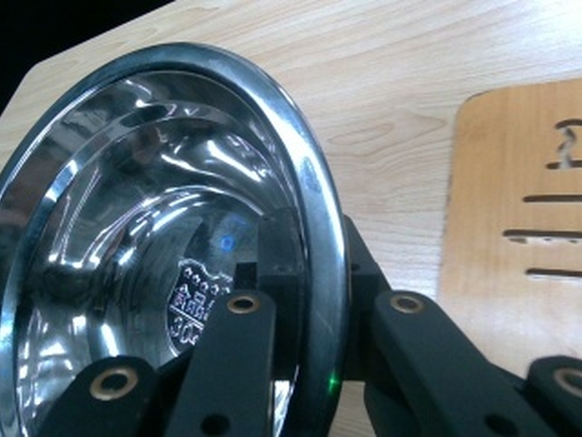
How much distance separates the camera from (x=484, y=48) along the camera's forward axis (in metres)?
0.207

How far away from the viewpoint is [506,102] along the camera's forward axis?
18.6cm

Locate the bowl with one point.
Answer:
[146, 274]

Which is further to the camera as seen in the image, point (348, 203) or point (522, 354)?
point (348, 203)

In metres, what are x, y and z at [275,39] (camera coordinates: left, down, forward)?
(0.012, -0.135, 0.298)

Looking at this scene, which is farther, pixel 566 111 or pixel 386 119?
pixel 386 119

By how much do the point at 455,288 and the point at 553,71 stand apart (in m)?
0.110

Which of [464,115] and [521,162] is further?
[464,115]

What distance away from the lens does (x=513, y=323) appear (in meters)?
0.145

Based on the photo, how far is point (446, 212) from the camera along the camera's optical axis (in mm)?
177

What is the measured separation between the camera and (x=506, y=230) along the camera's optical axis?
0.160 metres

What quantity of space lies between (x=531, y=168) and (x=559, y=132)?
0.019 metres

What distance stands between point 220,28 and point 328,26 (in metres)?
0.118

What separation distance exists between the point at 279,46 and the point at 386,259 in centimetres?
19.0

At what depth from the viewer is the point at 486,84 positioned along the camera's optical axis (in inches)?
7.73

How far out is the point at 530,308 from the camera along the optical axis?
14.5 centimetres

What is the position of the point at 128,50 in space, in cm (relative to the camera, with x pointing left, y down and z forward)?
(17.7, -18.3, 41.8)

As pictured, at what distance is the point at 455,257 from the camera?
6.48 inches
